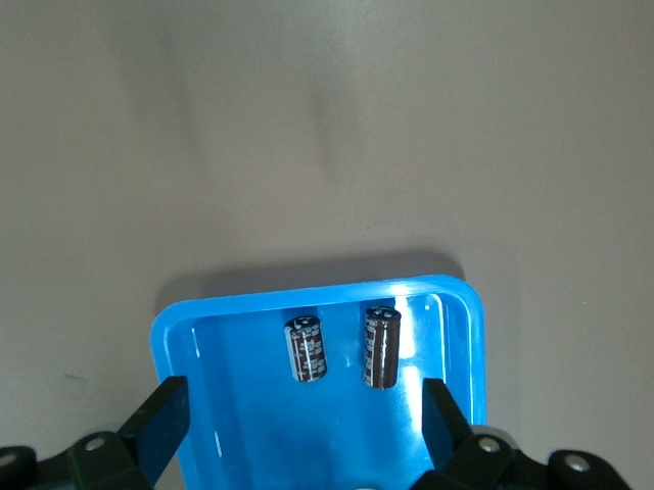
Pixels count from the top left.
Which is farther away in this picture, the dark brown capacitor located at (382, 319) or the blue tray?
The blue tray
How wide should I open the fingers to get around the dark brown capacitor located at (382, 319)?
2.6 cm
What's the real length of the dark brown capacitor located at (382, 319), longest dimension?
6.6 cm
